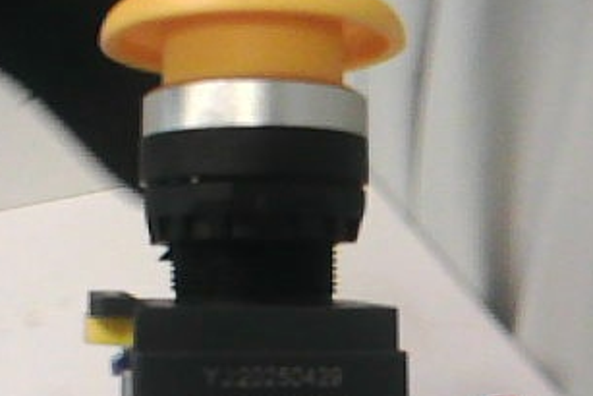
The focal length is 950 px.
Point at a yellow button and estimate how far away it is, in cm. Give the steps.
Location: (267, 26)
Edge pixels: (103, 30), (402, 26)
Span in pixels = √((402 − 103)² + (30 − 26)²) = 299 px
Real span ≈ 3.7 cm
Distance = focal length × real span ÷ span in pixels = 950 × 3.7 ÷ 299 = 11.8 cm
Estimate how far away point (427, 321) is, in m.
0.748
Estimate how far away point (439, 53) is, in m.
0.701
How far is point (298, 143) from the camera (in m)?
0.109
